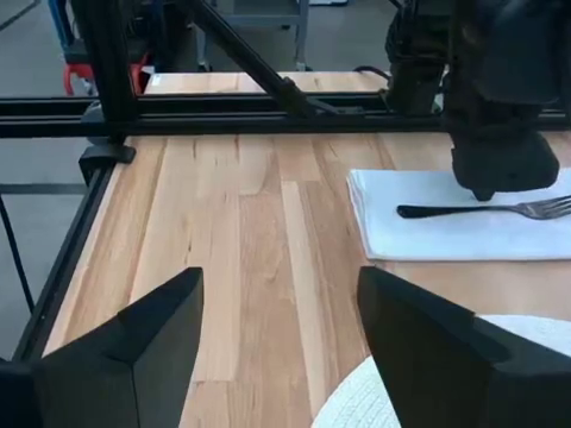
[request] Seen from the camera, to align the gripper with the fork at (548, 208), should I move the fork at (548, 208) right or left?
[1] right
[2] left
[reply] 2
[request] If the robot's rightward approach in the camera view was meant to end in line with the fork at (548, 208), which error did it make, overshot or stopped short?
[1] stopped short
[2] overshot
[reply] 1
